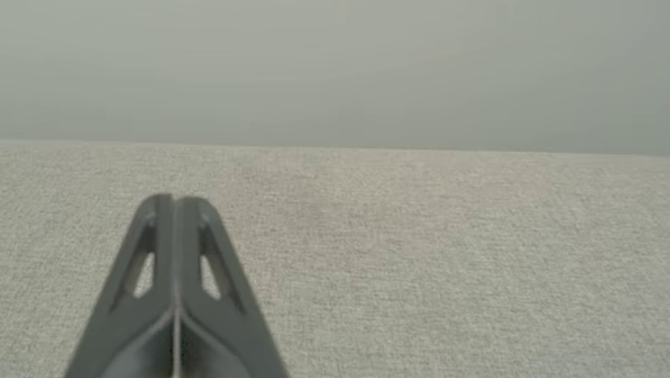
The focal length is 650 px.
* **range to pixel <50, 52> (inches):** 22.4
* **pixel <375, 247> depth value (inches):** 13.4
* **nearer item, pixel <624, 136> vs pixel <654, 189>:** pixel <654, 189>
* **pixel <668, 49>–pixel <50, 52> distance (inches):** 21.0
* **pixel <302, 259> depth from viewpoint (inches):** 12.8
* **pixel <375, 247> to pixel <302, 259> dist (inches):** 1.5
